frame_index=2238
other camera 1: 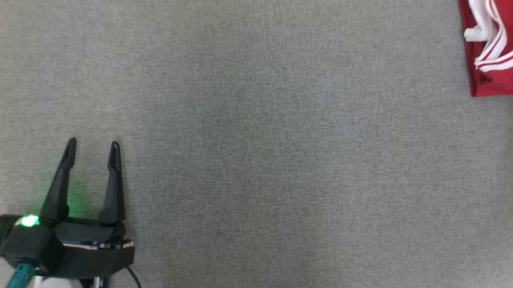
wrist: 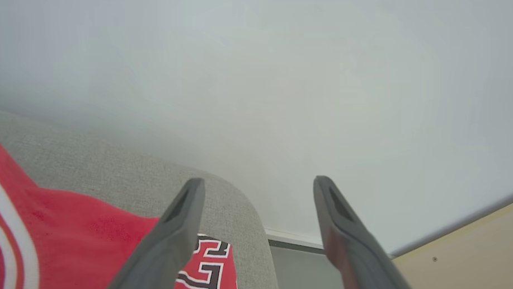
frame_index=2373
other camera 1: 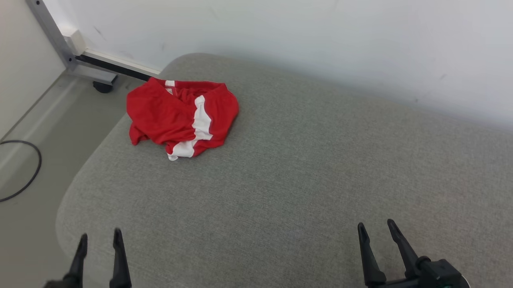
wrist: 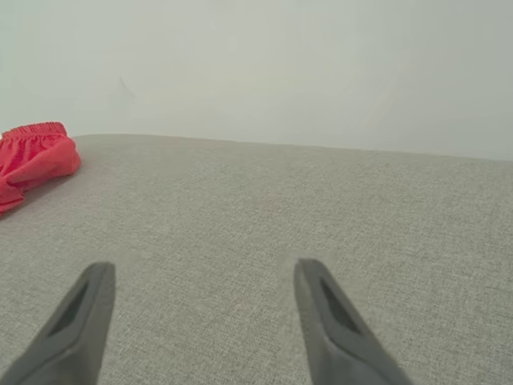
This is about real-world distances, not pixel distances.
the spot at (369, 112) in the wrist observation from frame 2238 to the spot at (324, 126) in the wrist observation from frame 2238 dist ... 7.1cm.
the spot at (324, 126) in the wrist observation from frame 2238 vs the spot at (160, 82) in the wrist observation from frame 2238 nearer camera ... The spot at (160, 82) in the wrist observation from frame 2238.
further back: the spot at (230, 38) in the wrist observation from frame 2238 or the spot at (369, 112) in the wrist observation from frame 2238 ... The spot at (369, 112) in the wrist observation from frame 2238.
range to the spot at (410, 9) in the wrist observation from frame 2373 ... 50.5cm.
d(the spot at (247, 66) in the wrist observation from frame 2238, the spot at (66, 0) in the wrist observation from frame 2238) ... 18.8cm.
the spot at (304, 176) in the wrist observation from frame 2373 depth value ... 36.1cm.
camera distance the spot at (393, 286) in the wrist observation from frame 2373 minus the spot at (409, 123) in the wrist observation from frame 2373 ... -32.2cm.
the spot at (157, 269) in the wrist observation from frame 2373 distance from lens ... 26.5cm.
